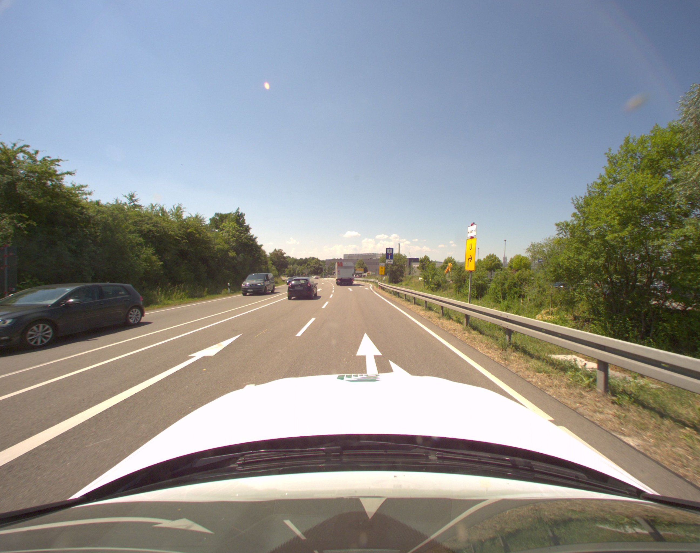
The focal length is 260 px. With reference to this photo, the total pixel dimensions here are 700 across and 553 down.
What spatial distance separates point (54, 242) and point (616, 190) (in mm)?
25140

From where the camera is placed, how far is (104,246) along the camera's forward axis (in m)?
14.5

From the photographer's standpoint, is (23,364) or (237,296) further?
(237,296)

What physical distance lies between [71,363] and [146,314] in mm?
4849

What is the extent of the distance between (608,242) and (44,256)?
25.7 metres

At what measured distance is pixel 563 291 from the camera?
16892 mm

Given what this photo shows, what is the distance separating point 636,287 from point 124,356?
21193 millimetres

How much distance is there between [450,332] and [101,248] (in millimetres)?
18453

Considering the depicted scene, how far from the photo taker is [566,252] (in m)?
14.0

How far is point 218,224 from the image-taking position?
34984 mm

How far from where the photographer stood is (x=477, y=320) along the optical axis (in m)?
8.03

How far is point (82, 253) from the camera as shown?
538 inches

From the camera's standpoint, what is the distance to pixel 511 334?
660 centimetres

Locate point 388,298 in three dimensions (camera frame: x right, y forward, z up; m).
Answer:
(2.18, 17.10, -1.51)

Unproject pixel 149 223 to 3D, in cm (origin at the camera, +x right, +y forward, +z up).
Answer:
(-1551, 1977, 384)

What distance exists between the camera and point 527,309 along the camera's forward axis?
21.3 m

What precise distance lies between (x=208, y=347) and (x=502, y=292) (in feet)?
85.7

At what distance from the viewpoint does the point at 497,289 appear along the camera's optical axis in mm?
26072

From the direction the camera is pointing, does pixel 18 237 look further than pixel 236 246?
No

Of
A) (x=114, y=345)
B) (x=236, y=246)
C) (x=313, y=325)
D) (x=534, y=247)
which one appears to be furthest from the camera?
(x=534, y=247)

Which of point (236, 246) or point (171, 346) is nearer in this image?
point (171, 346)

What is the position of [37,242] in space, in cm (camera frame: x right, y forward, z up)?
(-1422, 1173, 143)

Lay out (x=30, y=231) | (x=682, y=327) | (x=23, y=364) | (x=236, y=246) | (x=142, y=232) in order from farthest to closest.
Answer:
(x=236, y=246)
(x=142, y=232)
(x=30, y=231)
(x=682, y=327)
(x=23, y=364)
